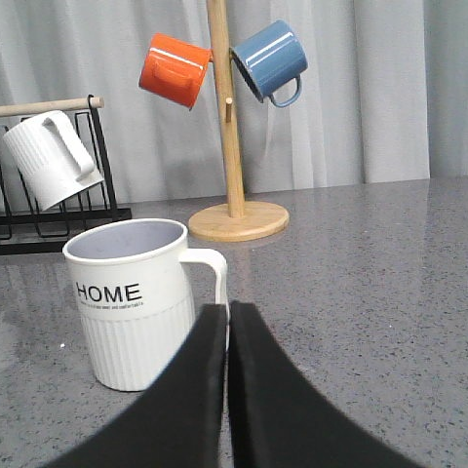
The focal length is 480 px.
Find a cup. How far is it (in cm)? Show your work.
Pixel: (136, 303)
Edge pixels: (81, 318), (226, 281)
Size in the image = √((226 - 81)² + (318 - 281)²) = 150 px
Real size ≈ 10.0 cm
Distance = focal length × real size / size in the image = 480 × 10.0 / 150 = 32.0 cm
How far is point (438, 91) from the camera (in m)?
0.719
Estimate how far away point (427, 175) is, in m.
0.754
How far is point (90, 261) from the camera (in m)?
0.296
